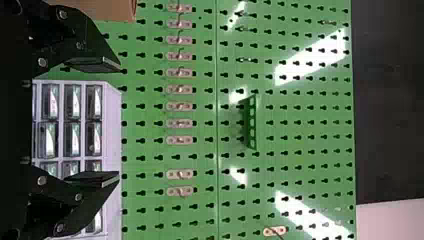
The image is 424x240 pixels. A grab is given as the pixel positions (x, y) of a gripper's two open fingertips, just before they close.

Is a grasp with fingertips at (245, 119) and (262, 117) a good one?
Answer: Yes

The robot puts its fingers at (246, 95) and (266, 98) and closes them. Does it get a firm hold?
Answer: No

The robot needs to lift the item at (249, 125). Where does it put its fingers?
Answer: [[243, 120], [263, 123]]

